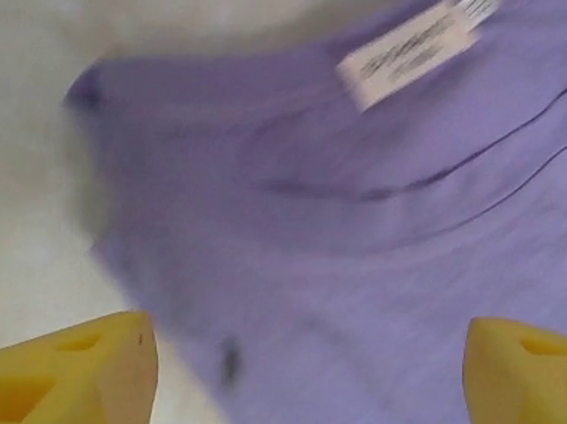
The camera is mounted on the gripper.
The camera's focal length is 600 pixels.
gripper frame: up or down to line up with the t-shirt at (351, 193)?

Down

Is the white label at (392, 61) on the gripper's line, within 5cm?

Yes

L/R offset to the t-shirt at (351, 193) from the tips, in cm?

Right 1.3cm

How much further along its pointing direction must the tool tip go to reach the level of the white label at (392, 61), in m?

Approximately 0.104m

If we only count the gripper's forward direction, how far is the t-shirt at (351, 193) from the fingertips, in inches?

Approximately 3.4in

